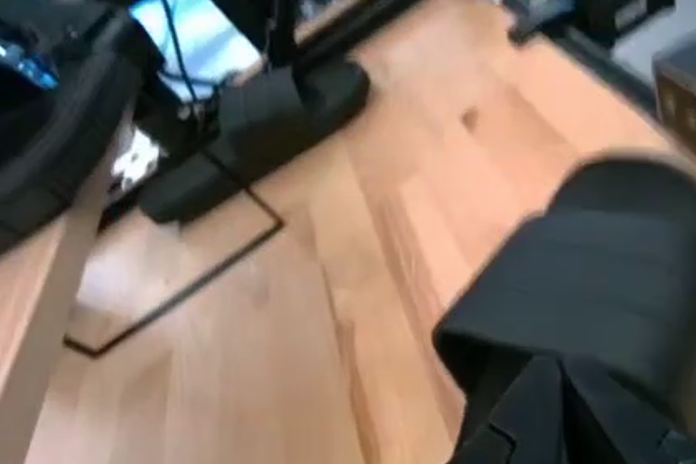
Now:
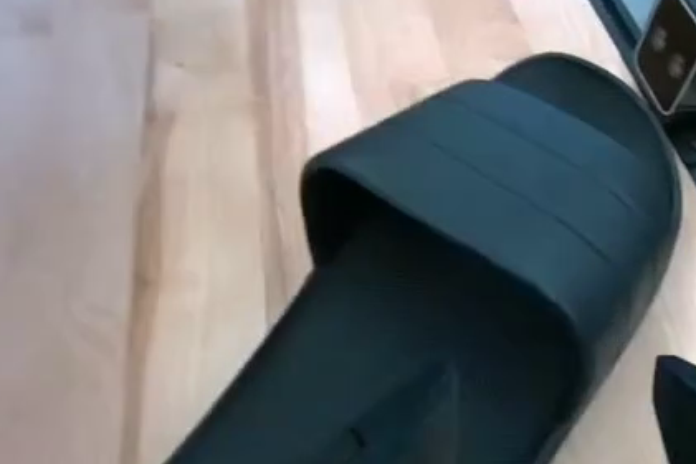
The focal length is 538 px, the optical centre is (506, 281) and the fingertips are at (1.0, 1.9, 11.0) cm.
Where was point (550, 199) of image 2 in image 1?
[606, 291]
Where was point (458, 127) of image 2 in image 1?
[526, 266]
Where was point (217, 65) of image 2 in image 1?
[367, 275]
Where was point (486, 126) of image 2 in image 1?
[547, 254]
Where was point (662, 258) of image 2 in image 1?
out of view
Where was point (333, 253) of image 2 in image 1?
[473, 387]
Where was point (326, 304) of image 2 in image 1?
[479, 423]
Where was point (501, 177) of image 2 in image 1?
[565, 288]
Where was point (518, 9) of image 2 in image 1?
[559, 128]
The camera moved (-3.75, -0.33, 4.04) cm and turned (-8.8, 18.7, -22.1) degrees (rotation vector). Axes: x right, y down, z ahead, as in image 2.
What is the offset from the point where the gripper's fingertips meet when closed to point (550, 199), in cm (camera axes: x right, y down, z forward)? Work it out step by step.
Match in image 1: (606, 291)
Lens distortion: small
Without the rotation = (606, 291) rotated by (8.8, -18.7, 22.1) degrees = (438, 213)
Parallax in x = 438 - 550 = -112 px
Pixels from centre = 438 - 506 = -68 px
Depth = (focal length * move right - pixels from centre * move ahead) / parallax = (538 * (-3.75) - (-68) * 4.04) / (-112) = (-2017.5 - (-274.72)) / (-112) = -1742.78 / (-112) = 15.6 cm
Right of the camera = (x - centre x) * depth / focal length = (550 - 506) * 15.6 / 538 = 1.3 cm
Down from the camera = (y - centre y) * depth / focal length = (199 - 281) * 15.6 / 538 = -2.4 cm
Offset = (right, down, depth) - fingertips = (1.3, -2.4, 15.6) - (1.0, 1.9, 11.0) = (0.3, -4.3, 4.6) cm
Would closing now pinch that exact spot? no
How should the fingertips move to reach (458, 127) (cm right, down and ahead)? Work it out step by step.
Match in image 1: (526, 266)
Lens distortion: small
Without the rotation = (526, 266) rotated by (8.8, -18.7, 22.1) degrees = (370, 156)
Parallax in x = 370 - 458 = -88 px
Pixels from centre = 370 - 506 = -136 px
Depth = (focal length * move right - pixels from centre * move ahead) / parallax = (538 * (-3.75) - (-136) * 4.04) / (-88) = (-2017.5 - (-549.44)) / (-88) = -1468.06 / (-88) = 16.7 cm
Right of the camera = (x - centre x) * depth / focal length = (458 - 506) * 16.7 / 538 = -1.5 cm
Down from the camera = (y - centre y) * depth / focal length = (127 - 281) * 16.7 / 538 = -4.8 cm
Offset = (right, down, depth) - fingertips = (-1.5, -4.8, 16.7) - (1.0, 1.9, 11.0) = (-2.5, -6.7, 5.7) cm
Would closing now pinch that exact spot? no
